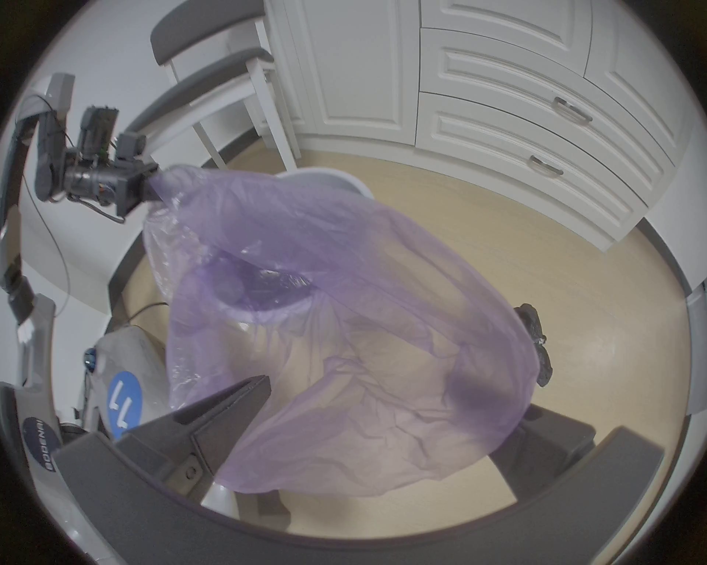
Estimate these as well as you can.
Question: Is the spot at column 498, row 176 nearer than 200 millimetres to the camera or not? Answer yes or no.
Answer: No.

Question: Is the spot at column 326, row 160 nearer than 900 millimetres to the camera or not? Answer yes or no.
Answer: Yes.

Question: Is the spot at column 520, row 241 nearer than 800 millimetres to the camera or not? Answer yes or no.
Answer: Yes.

Question: Is the spot at column 396, row 170 nearer than 300 millimetres to the camera or not? Answer yes or no.
Answer: No.

Question: Is the spot at column 455, row 241 nearer than 600 millimetres to the camera or not? Answer yes or no.
Answer: Yes.

Question: Is the spot at column 264, row 148 nearer than 2000 millimetres to the camera or not? Answer yes or no.
Answer: Yes.

Question: What's the as-the-crow-flies distance from the spot at column 396, row 170 to the spot at column 326, row 160? Use mm. Digits only.
Answer: 294

